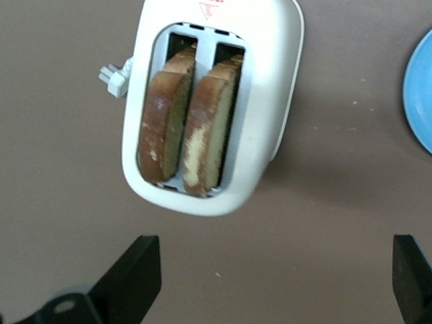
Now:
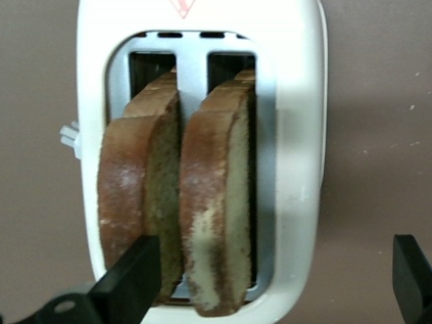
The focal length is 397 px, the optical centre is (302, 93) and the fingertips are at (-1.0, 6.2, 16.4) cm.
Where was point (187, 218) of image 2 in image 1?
[189, 130]
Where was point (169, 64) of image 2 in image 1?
[190, 42]
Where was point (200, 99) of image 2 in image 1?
[208, 69]
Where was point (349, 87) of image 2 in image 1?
[313, 79]
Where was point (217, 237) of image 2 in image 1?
[204, 144]
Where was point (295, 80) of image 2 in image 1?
[266, 69]
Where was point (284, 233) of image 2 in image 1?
[242, 158]
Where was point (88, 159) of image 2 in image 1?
[132, 91]
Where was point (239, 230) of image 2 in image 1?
[216, 149]
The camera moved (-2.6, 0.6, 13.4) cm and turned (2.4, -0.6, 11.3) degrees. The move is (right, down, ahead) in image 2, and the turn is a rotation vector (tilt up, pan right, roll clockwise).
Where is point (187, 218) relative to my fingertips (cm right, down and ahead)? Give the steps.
In image 1: (189, 130)
Lens distortion: small
Corrected for the turn = (189, 130) rotated by (-2.4, 0.6, -11.3) degrees = (204, 168)
Disparity in y = 168 - 218 = -50 px
Pixels from centre = 168 - 93 = 75 px
Depth = (focal length × move down - pixels from centre × move ahead) / disparity = (397 × 0.6 - 75 × 13.4) / (-50) = (238.2 - 1005) / (-50) = -766.8 / (-50) = 15.3 cm
Right of the camera = (x - centre x) × depth / focal length = (187 - 302) × 15.3 / 397 = -4.4 cm
Down from the camera = (y - centre y) × depth / focal length = (218 - 93) × 15.3 / 397 = 4.8 cm
From the fingertips = (right, down, depth) - fingertips = (-4.4, 4.8, 15.3) - (-1.0, 6.2, 16.4) = (-3.4, -1.4, -1.1) cm
Would the fingertips close on that exact spot? maybe
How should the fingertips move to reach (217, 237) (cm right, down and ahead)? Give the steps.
In image 1: (204, 144)
Lens distortion: small
Corrected for the turn = (204, 144) rotated by (-2.4, 0.6, -11.3) degrees = (221, 179)
Disparity in y = 179 - 237 = -58 px
Pixels from centre = 179 - 93 = 86 px
Depth = (focal length × move down - pixels from centre × move ahead) / disparity = (397 × 0.6 - 86 × 13.4) / (-58) = (238.2 - 1152.4) / (-58) = -914.2 / (-58) = 15.8 cm
Right of the camera = (x - centre x) × depth / focal length = (217 - 302) × 15.8 / 397 = -3.4 cm
Down from the camera = (y - centre y) × depth / focal length = (237 - 93) × 15.8 / 397 = 5.7 cm
From the fingertips = (right, down, depth) - fingertips = (-3.4, 5.7, 15.8) - (-1.0, 6.2, 16.4) = (-2.4, -0.5, -0.6) cm
Would the fingertips close on that exact spot? maybe
